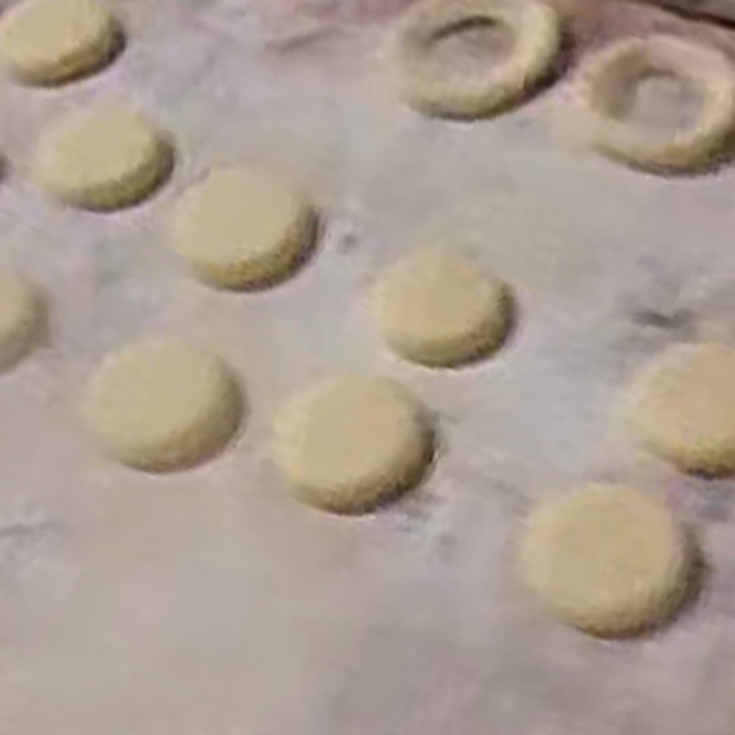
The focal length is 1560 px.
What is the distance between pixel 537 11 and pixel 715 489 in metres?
0.232

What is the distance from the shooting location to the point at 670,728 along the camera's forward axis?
0.452m

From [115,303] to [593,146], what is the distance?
0.617 feet

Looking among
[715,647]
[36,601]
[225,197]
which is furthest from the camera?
[225,197]

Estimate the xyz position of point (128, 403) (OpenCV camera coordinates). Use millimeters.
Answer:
(-83, 13, 550)

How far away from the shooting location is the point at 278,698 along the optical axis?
47.5cm

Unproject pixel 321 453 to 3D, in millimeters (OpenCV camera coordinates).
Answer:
(-15, 29, 527)

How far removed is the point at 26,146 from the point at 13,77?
4.3 cm

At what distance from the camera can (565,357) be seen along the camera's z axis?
542 mm

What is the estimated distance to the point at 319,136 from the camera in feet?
2.040

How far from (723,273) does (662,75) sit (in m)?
0.095

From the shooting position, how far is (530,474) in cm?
51.4

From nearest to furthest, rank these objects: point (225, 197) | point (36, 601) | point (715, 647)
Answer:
point (715, 647), point (36, 601), point (225, 197)

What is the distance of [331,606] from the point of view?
0.493m

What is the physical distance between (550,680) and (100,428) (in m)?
0.183

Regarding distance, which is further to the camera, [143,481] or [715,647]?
[143,481]

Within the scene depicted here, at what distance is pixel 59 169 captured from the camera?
62.3cm

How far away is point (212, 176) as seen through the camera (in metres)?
0.614

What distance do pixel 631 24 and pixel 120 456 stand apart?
0.273 metres

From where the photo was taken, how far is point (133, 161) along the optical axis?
626mm

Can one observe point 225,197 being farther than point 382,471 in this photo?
Yes

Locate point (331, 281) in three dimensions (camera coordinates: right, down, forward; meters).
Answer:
(-0.013, -0.031, 0.574)
